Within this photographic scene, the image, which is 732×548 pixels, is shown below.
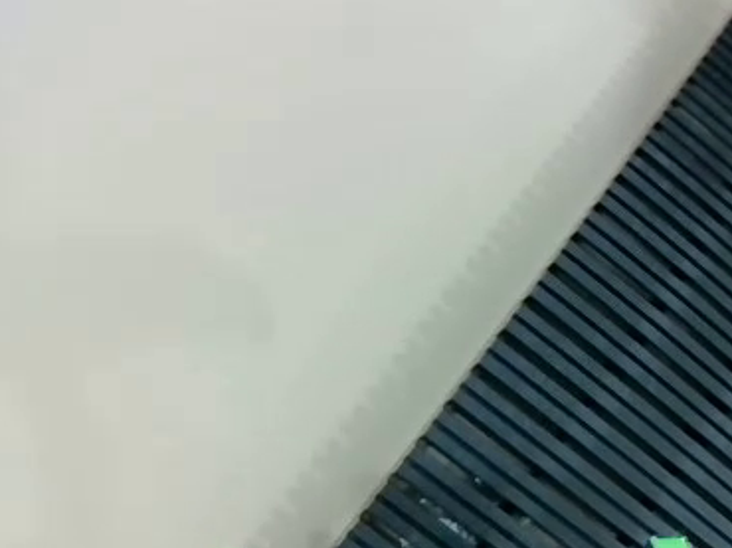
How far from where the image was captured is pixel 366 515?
0.228 meters

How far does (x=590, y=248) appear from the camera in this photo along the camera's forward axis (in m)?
0.255

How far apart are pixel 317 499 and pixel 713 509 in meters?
0.144

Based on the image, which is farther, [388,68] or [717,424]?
[388,68]

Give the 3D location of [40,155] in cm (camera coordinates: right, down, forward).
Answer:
(-13.6, -5.2, 27.6)

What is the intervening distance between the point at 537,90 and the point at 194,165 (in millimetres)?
145

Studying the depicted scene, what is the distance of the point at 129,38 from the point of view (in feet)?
0.960

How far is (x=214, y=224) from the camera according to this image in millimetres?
271

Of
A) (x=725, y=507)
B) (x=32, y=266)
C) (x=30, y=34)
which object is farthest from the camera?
(x=30, y=34)

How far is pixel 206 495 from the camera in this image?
24.3cm

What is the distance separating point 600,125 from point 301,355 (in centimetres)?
15.9

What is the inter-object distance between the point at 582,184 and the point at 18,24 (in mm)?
263

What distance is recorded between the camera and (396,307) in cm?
26.5

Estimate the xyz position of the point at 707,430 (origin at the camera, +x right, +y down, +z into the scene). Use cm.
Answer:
(12.4, 5.5, 23.4)

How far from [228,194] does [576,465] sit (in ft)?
0.539

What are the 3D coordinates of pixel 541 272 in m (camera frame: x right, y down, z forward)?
(0.062, -0.001, 0.251)

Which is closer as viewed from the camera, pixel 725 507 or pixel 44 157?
pixel 725 507

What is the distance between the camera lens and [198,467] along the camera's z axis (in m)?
0.246

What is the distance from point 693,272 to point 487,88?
114 millimetres

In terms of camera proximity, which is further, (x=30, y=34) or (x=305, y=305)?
(x=30, y=34)

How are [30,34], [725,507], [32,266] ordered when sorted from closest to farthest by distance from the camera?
1. [725,507]
2. [32,266]
3. [30,34]

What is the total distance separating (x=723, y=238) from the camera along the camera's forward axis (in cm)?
25.7

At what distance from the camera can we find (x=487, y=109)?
0.953 ft
